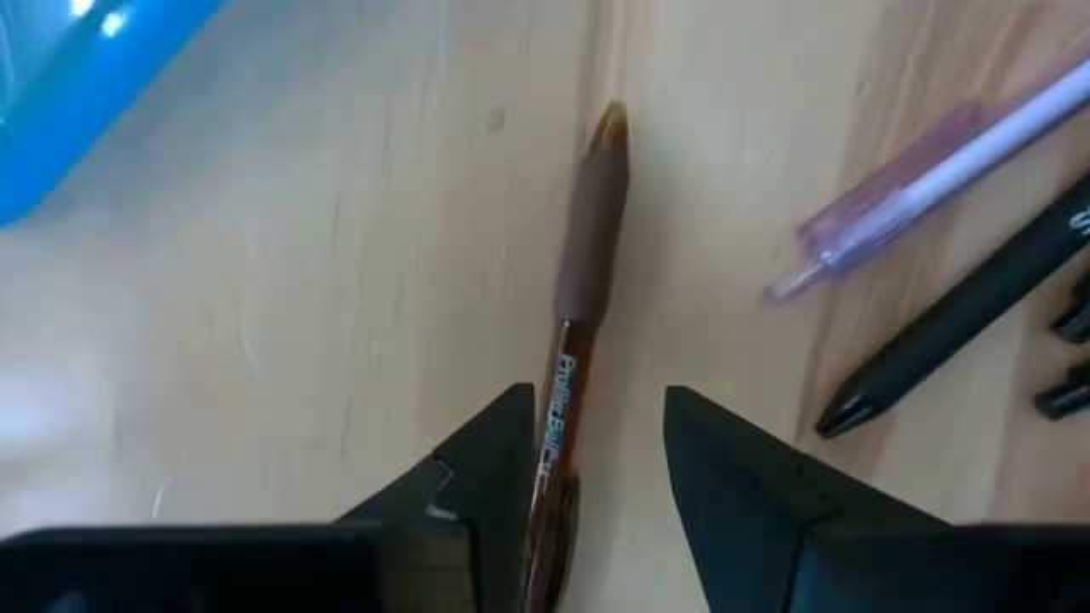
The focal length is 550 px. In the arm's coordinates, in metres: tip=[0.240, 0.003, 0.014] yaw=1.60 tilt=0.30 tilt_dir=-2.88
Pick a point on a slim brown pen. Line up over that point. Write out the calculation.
Slim brown pen: pixel (579, 292)
Where the gripper would land: (599, 390)
Error right in the picture ≈ -0.004 m
Error up in the picture ≈ 0.023 m
Picture right, in the arm's axes = (cos(yaw), sin(yaw)) = (cos(1.60), sin(1.60)) = (-0.029, 1.000)
Picture up, in the arm's axes = (-sin(yaw), cos(yaw)) = (-1.000, -0.029)
Move = error right × picture right + error up × picture up = -0.004 × (-0.029, 1.000) + 0.023 × (-1.000, -0.029) = (-0.023, -0.005) m
Target = tip + move = (0.240, 0.003) + (-0.023, -0.005) = (0.217, -0.002) m
Length of the move = √((-0.023)² + (-0.005)²) = 0.024 m
Lined up to begin with (within 0.02 m)? 0.024 ≥ 0.02, so no
